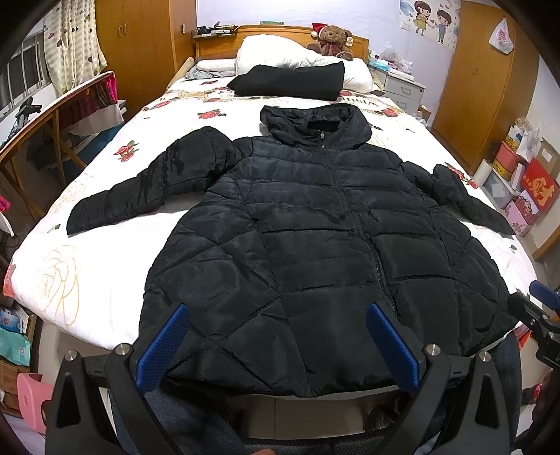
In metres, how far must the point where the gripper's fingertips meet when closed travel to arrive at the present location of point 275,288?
0.076

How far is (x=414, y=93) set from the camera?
3.711ft

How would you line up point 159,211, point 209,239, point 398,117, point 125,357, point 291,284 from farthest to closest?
point 398,117 > point 159,211 > point 209,239 > point 291,284 > point 125,357

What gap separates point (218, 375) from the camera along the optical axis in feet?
0.416

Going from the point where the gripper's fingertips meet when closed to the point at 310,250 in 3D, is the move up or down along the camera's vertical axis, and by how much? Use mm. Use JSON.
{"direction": "up", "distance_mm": 25}

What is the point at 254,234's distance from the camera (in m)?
0.257

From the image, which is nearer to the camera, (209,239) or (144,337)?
(144,337)

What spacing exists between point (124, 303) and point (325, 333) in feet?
0.748

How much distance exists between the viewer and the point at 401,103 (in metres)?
1.233

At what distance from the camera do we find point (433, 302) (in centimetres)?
17.7

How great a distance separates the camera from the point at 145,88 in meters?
1.049

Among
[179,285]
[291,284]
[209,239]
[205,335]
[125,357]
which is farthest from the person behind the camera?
[209,239]

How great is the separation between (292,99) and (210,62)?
0.868 m

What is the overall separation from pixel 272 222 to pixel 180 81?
147.4 centimetres

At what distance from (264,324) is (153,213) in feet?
1.011

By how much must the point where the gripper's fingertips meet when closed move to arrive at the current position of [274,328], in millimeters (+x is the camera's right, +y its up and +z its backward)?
(-1, -38, -40)

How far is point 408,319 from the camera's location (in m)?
0.170

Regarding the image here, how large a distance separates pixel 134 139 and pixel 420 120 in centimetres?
178.1

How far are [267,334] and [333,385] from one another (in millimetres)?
71

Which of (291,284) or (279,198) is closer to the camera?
(291,284)

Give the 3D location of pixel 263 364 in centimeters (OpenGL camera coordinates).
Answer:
(-1.0, -9.3, -14.3)

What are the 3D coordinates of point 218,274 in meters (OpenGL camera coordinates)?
(-0.055, -0.032, -0.197)

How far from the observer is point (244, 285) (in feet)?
0.641

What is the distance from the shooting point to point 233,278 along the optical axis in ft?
0.650

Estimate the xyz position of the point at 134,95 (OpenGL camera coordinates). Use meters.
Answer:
(-1.057, 1.081, -1.062)

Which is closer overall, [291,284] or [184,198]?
[291,284]

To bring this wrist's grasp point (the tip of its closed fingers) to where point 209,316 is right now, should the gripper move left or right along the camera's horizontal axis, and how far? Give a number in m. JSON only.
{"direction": "left", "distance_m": 0.054}
